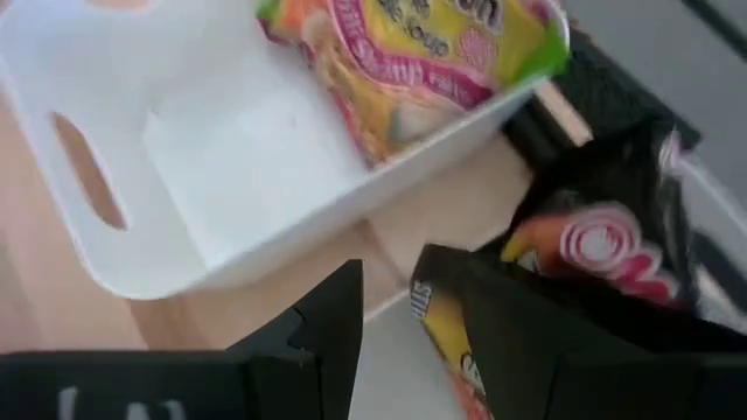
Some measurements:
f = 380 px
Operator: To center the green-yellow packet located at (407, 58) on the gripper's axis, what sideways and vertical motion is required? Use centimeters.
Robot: 0.3 centimetres right / 6.1 centimetres up
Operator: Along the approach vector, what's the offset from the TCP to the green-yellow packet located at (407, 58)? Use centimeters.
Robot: 8.4 centimetres
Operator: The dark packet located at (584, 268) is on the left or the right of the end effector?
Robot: Right
